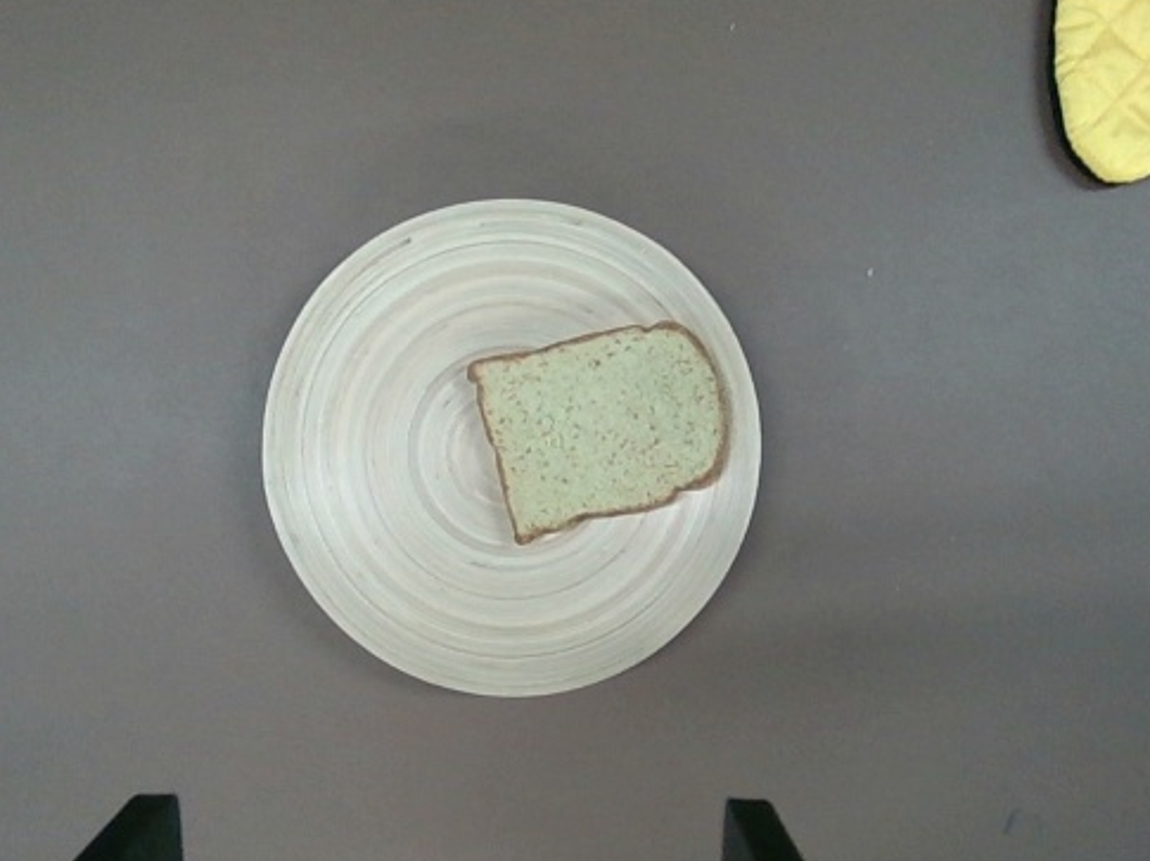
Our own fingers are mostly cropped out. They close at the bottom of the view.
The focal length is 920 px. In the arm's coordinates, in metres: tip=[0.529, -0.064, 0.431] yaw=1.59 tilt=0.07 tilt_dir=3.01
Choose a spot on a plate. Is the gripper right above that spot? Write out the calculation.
Plate: pixel (385, 494)
Spot straight below the gripper: (489, 591)
Gap right in the picture: about -0.064 m
Gap up in the picture: about 0.062 m
Picture right, in the arm's axes = (cos(yaw), sin(yaw)) = (cos(1.59), sin(1.59)) = (-0.019, 1.000)
Picture up, in the arm's axes = (-sin(yaw), cos(yaw)) = (-1.000, -0.019)
Move = gap right * picture right + gap up * picture up = -0.064 * (-0.019, 1.000) + 0.062 * (-1.000, -0.019) = (-0.061, -0.065) m
New position = tip + move = (0.529, -0.064) + (-0.061, -0.065) = (0.468, -0.129) m
Distance to move = sqrt((-0.061)^2 + (-0.065)^2) = 0.089 m
Lined up (within 0.02 m)? 0.089 >= 0.02, so no
